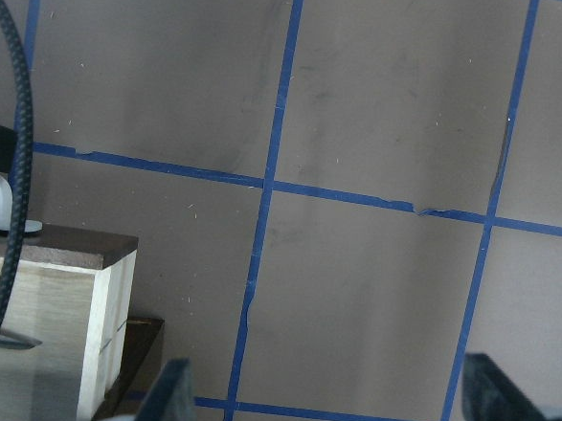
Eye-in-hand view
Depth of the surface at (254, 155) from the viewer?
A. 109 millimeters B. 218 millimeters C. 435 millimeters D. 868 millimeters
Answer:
C
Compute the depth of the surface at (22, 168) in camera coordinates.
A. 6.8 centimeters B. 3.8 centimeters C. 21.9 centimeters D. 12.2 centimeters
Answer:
C
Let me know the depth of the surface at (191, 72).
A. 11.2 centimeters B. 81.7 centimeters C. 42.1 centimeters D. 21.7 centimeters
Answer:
C
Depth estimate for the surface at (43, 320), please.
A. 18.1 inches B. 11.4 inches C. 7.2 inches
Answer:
B
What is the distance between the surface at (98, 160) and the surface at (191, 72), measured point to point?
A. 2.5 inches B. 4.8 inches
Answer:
B
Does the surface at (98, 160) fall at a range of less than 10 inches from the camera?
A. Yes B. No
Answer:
B
